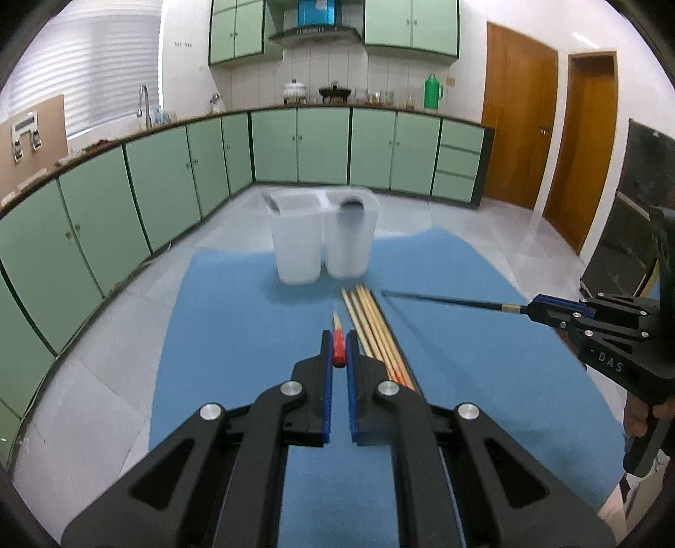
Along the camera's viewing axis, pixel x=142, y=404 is 0.627 metres out.
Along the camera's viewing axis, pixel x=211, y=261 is 0.435 metres out.
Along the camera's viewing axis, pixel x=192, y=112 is 1.802 metres out.
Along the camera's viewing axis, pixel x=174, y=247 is 1.440 metres out.
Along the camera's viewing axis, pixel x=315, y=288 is 0.385 metres out.
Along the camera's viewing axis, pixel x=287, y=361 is 0.282 metres out.
